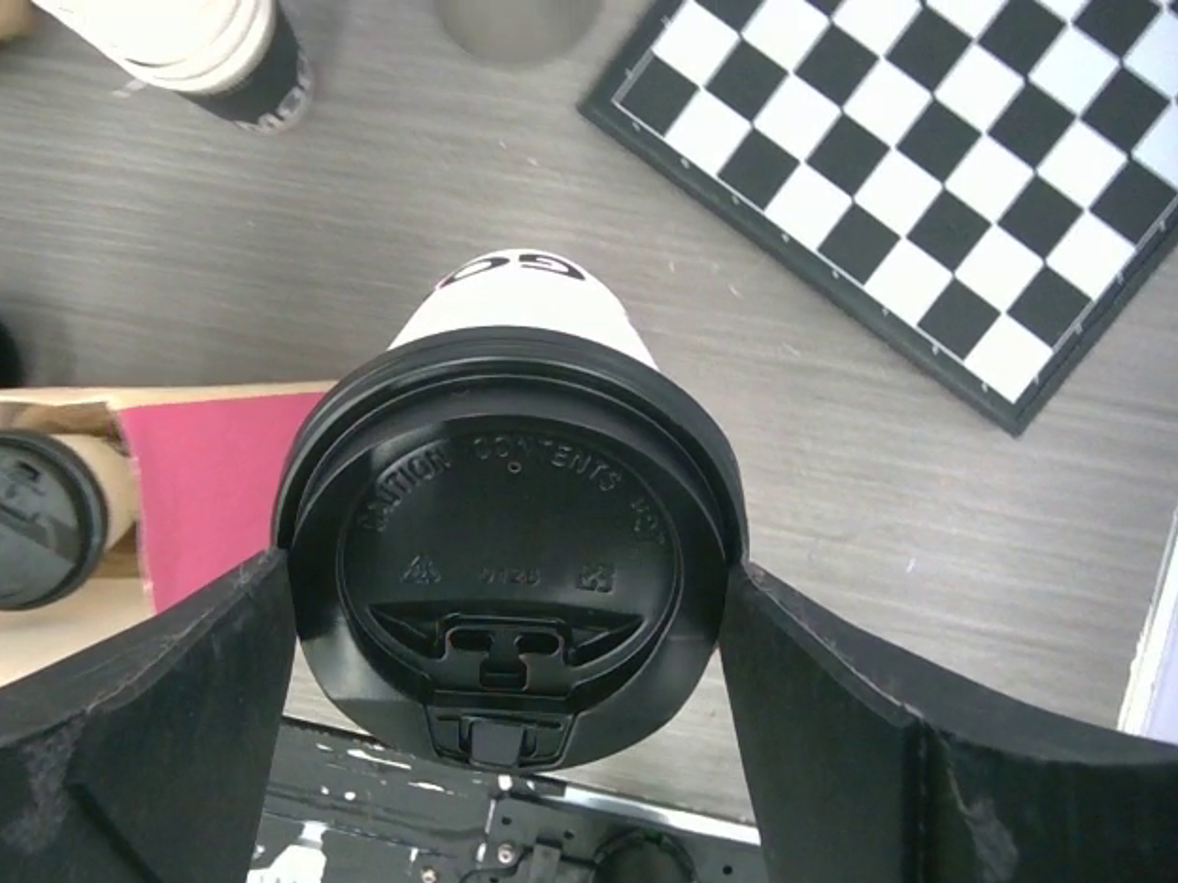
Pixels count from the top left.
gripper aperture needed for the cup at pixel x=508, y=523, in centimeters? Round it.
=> That'd be about 8cm.
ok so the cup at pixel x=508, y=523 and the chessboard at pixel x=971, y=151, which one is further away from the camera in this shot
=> My answer is the chessboard.
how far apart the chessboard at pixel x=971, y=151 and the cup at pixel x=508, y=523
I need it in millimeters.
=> About 451mm, straight-line.
